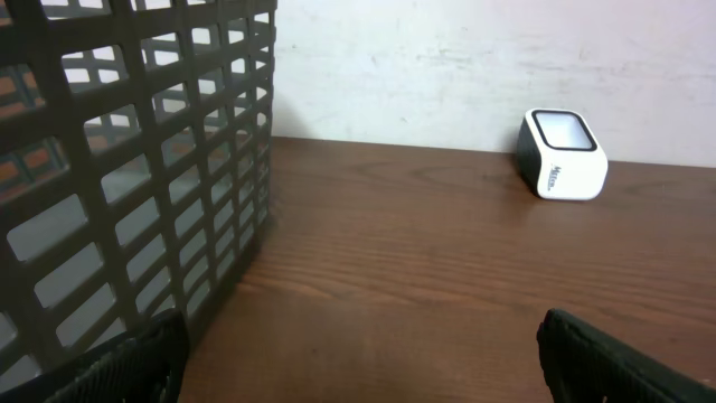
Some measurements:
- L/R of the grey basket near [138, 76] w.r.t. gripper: Left
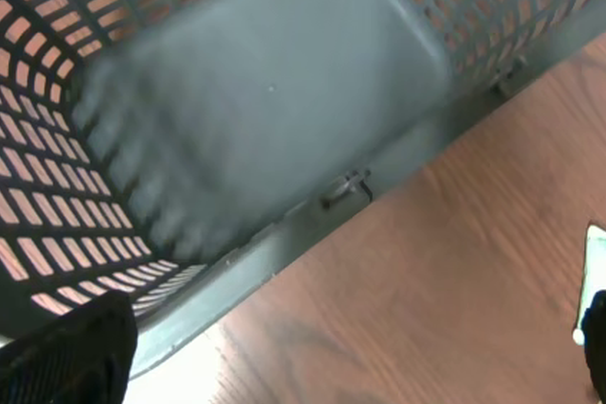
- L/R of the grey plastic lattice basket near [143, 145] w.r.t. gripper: Left
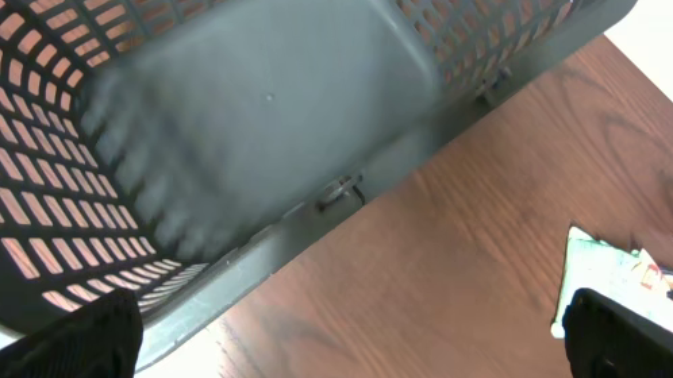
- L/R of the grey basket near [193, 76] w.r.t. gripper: Left
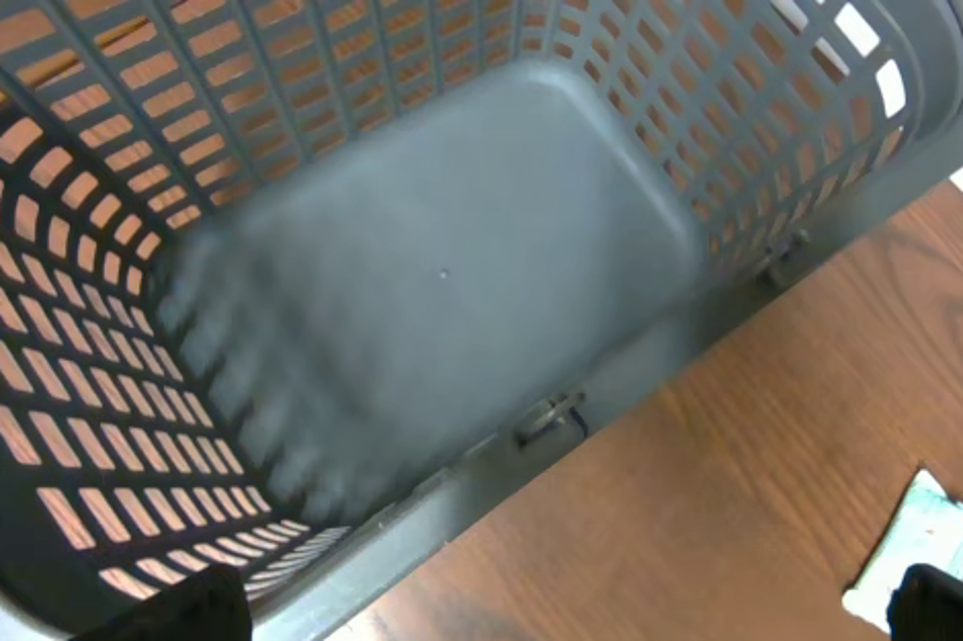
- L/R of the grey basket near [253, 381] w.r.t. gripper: Left
